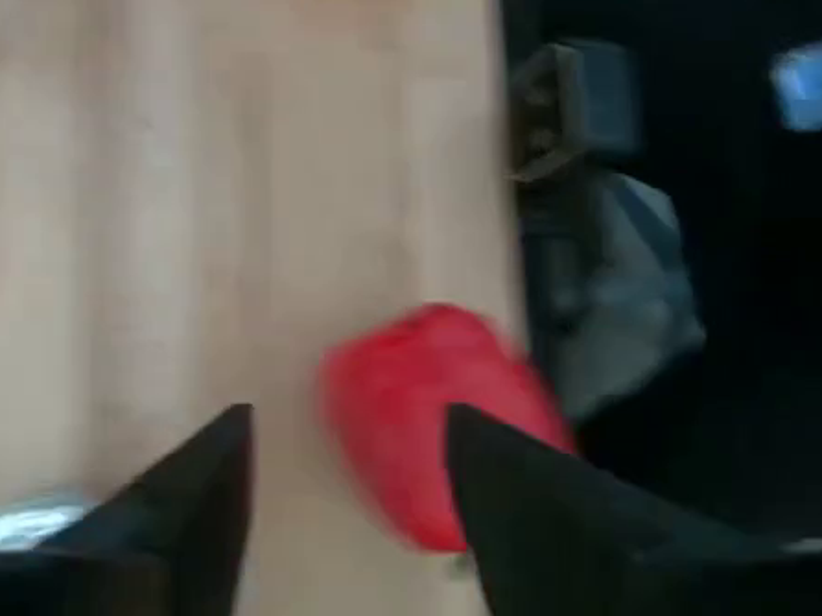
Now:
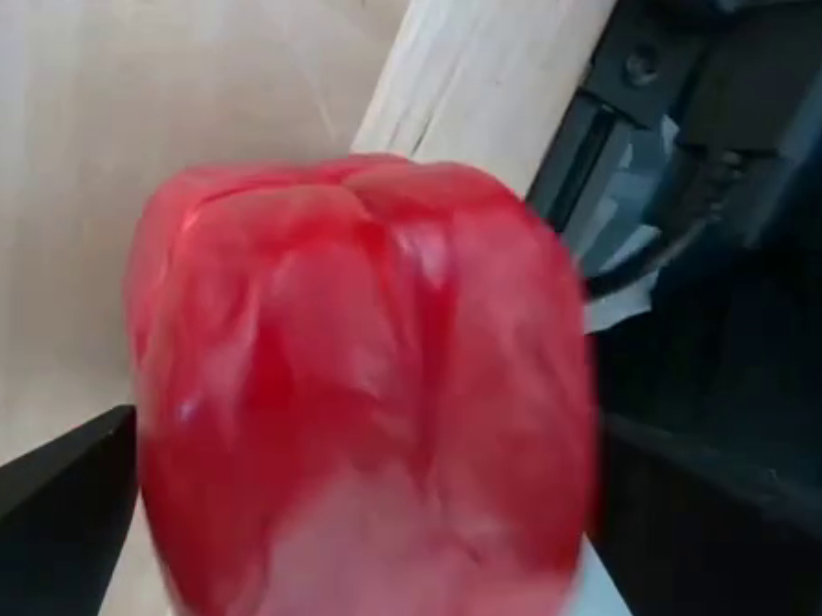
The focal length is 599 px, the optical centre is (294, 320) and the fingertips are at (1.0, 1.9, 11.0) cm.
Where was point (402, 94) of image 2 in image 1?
[436, 279]
